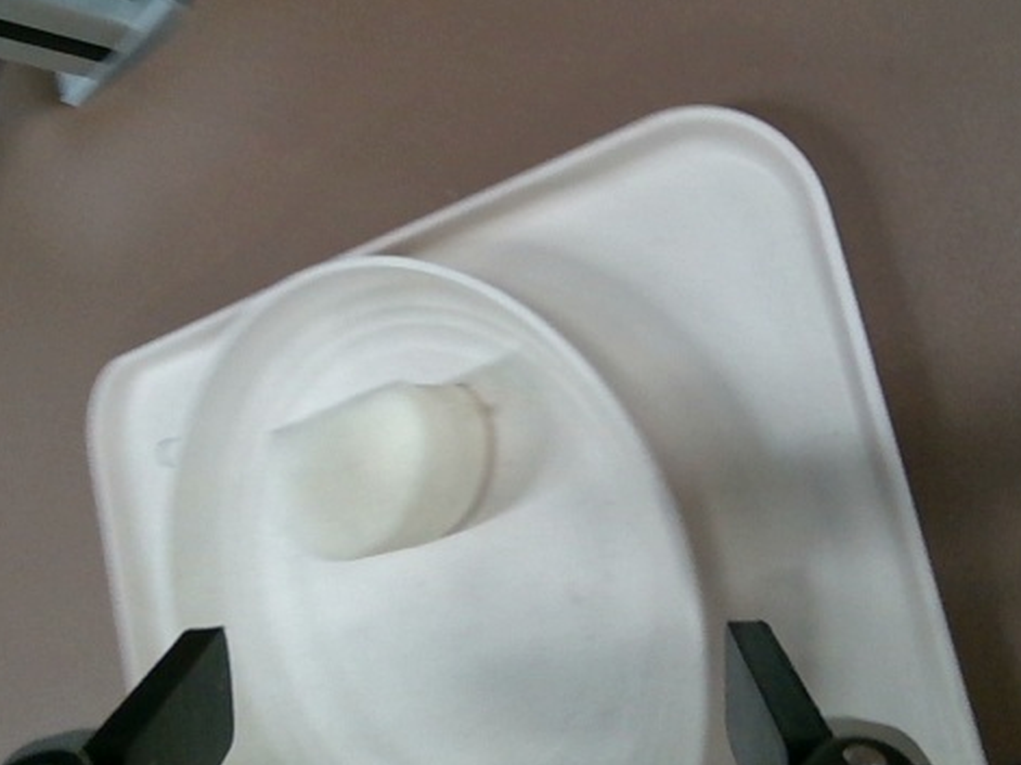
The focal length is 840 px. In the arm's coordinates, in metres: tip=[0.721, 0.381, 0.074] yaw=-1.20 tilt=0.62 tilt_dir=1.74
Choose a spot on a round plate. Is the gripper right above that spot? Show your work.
Round plate: pixel (573, 571)
Spot straight below the gripper: (646, 556)
Gap right in the image ≈ -0.023 m
Gap up in the image ≈ -0.007 m
Image right, in the arm's axes = (cos(yaw), sin(yaw)) = (cos(-1.20), sin(-1.20)) = (0.362, -0.932)
Image up, in the arm's axes = (-sin(yaw), cos(yaw)) = (0.932, 0.362)
Move = gap right × image right + gap up × image up = -0.023 × (0.362, -0.932) + (-0.007) × (0.932, 0.362) = (-0.015, 0.019) m
Goal = tip + move = (0.721, 0.381) + (-0.015, 0.019) = (0.706, 0.400) m
Distance to move = √((-0.015)² + 0.019²) = 0.024 m
Lined up (within 0.02 m)? 0.024 ≥ 0.02, so no
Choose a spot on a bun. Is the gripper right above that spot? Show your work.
Bun: pixel (389, 462)
Spot straight below the gripper: (646, 556)
Gap right in the image ≈ -0.069 m
Gap up in the image ≈ 0.024 m
Image right, in the arm's axes = (cos(yaw), sin(yaw)) = (cos(-1.20), sin(-1.20)) = (0.362, -0.932)
Image up, in the arm's axes = (-sin(yaw), cos(yaw)) = (0.932, 0.362)
Move = gap right × image right + gap up × image up = -0.069 × (0.362, -0.932) + 0.024 × (0.932, 0.362) = (-0.003, 0.073) m
Goal = tip + move = (0.721, 0.381) + (-0.003, 0.073) = (0.718, 0.454) m
Distance to move = √((-0.003)² + 0.073²) = 0.073 m
Lined up (within 0.02 m)? 0.073 ≥ 0.02, so no
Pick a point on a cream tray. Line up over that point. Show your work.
Cream tray: pixel (811, 310)
Spot straight below the gripper: (646, 556)
Gap right in the image ≈ 0.044 m
Gap up in the image ≈ 0.064 m
Image right, in the arm's axes = (cos(yaw), sin(yaw)) = (cos(-1.20), sin(-1.20)) = (0.362, -0.932)
Image up, in the arm's axes = (-sin(yaw), cos(yaw)) = (0.932, 0.362)
Move = gap right × image right + gap up × image up = 0.044 × (0.362, -0.932) + 0.064 × (0.932, 0.362) = (0.076, -0.018) m
Goal = tip + move = (0.721, 0.381) + (0.076, -0.018) = (0.797, 0.363) m
Distance to move = √(0.076² + (-0.018)²) = 0.078 m
Lined up before the move (within 0.02 m)? 0.078 ≥ 0.02, so no
